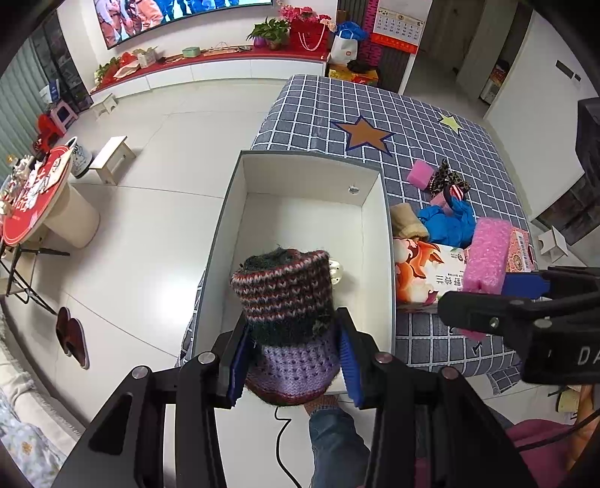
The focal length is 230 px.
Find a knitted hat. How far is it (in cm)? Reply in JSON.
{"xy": [282, 288], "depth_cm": 8.8}
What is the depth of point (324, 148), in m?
0.438
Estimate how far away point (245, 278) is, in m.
0.089
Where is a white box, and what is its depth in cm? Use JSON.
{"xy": [288, 199], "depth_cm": 37.6}
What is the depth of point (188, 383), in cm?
6.1
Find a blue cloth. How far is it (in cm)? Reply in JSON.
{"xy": [453, 231], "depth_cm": 31.6}
